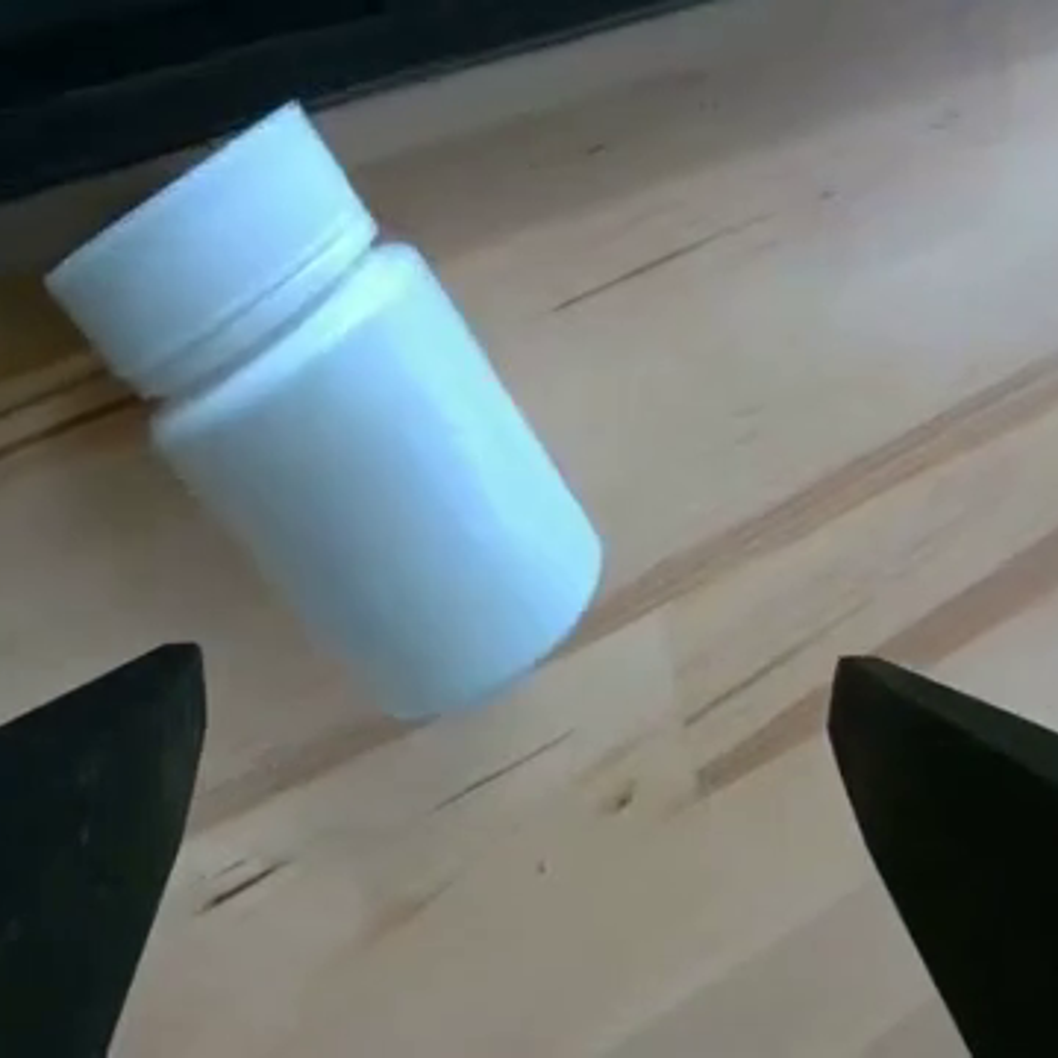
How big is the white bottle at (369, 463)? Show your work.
Real size ~ 6.9 cm
Opposite edges: (172, 186), (519, 675)
Size in pixels = sqrt((519 - 172)**2 + (675 - 186)**2) = 600 px
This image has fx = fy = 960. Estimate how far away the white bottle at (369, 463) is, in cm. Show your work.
Distance from the camera = focal length * real size / size in pixels = 960 * 6.9 / 600 = 11.0 cm
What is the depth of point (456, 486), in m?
0.113
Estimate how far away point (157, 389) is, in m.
0.110
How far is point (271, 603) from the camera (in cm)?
14.6
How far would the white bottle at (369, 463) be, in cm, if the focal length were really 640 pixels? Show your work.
Distance from the camera = focal length * real size / size in pixels = 640 * 6.9 / 600 = 7.4 cm
